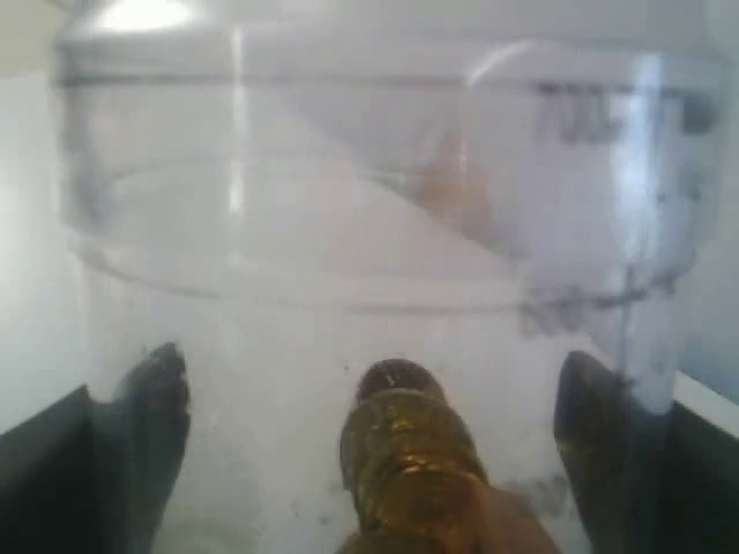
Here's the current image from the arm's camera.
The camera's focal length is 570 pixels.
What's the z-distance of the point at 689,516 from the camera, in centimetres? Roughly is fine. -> I'd estimate 8 cm.
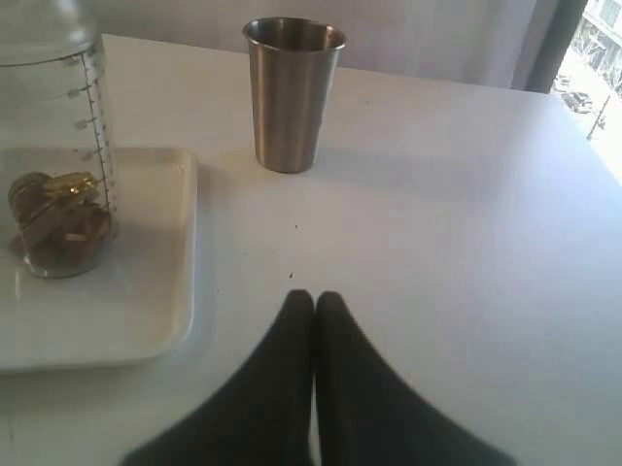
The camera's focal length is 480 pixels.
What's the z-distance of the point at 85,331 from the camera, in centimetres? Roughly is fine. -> I'd estimate 30 cm.
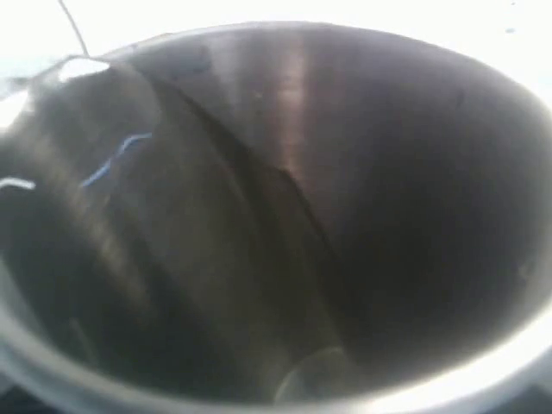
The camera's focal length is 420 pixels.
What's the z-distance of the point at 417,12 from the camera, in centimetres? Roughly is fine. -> I'd estimate 55 cm.
